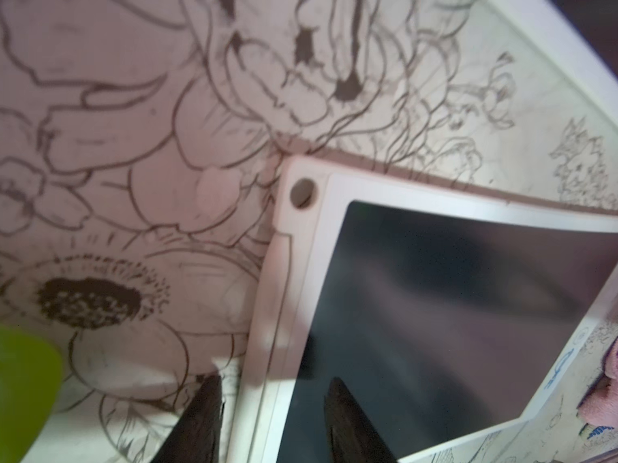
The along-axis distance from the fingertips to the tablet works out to 0.03 meters.
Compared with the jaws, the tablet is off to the right.
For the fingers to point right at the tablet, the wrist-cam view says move up.
